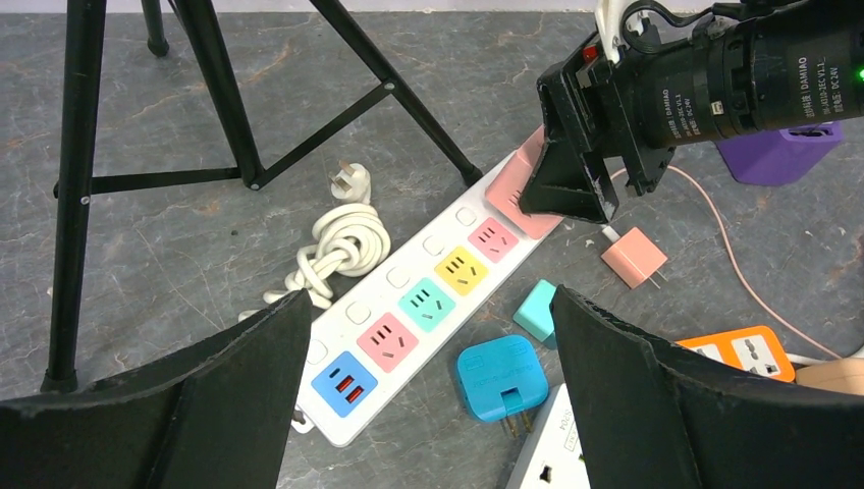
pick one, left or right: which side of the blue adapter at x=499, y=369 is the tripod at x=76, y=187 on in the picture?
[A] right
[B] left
B
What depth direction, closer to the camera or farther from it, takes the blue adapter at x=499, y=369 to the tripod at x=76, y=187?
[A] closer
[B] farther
A
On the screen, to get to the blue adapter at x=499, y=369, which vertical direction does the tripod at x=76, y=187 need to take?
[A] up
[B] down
B
